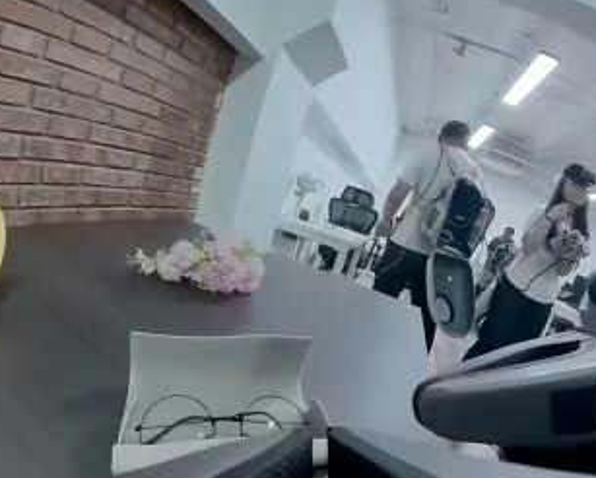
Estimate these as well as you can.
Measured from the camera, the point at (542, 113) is 10.5 ft away.
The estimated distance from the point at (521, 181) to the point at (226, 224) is 17.0 ft.
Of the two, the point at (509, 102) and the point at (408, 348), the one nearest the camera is the point at (408, 348).
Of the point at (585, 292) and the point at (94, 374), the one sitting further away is the point at (585, 292).
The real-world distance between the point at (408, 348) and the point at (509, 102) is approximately 12.8 ft.
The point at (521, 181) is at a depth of 14.0 ft.
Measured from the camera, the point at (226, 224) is 3.9 ft away.
